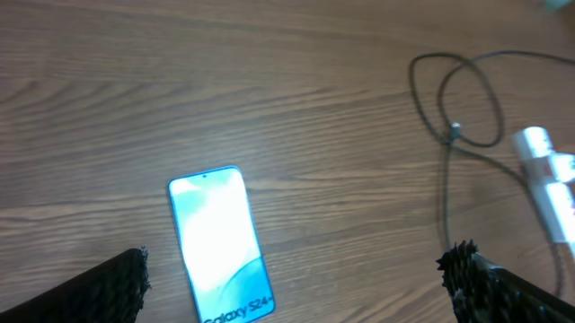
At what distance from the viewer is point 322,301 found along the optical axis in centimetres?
32.9

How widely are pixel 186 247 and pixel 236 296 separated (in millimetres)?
70

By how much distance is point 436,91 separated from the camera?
1.636 ft

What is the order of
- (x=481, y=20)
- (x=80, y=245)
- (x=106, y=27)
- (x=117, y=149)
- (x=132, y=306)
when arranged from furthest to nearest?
1. (x=481, y=20)
2. (x=106, y=27)
3. (x=117, y=149)
4. (x=80, y=245)
5. (x=132, y=306)

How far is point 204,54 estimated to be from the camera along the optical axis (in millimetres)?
355

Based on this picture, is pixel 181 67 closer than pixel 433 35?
Yes

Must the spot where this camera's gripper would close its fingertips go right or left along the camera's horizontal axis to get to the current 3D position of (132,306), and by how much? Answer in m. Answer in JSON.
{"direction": "left", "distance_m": 0.046}

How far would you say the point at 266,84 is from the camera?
37.7 cm

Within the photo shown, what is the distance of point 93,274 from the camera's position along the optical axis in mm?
73

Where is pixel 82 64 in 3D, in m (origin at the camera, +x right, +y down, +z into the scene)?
(-0.214, -0.102, 0.300)

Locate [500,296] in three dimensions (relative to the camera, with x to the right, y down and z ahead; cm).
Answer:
(5.2, 3.3, 7.0)

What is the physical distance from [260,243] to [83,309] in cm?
25.9

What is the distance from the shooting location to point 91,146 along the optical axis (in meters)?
0.284

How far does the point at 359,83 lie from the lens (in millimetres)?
437

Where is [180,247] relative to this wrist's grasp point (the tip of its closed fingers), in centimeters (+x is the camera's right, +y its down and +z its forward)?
(-10.6, 5.1, 19.4)

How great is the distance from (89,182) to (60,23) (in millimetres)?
175

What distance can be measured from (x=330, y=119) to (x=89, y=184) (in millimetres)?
287

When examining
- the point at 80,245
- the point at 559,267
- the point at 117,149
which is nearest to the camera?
the point at 80,245

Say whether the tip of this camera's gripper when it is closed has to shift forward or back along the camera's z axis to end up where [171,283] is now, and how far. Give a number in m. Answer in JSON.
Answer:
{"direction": "forward", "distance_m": 0.183}

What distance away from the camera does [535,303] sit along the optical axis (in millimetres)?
61

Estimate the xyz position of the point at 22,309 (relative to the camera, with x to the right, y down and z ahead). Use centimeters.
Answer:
(-5.4, 3.0, 5.9)

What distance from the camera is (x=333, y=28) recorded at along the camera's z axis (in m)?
0.448

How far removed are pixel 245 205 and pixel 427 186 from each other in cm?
27.9

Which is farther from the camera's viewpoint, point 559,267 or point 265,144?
point 559,267

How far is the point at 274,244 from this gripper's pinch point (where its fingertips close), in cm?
23.8

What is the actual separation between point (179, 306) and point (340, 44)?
403 millimetres

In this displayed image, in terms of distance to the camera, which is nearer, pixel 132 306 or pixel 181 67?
pixel 132 306
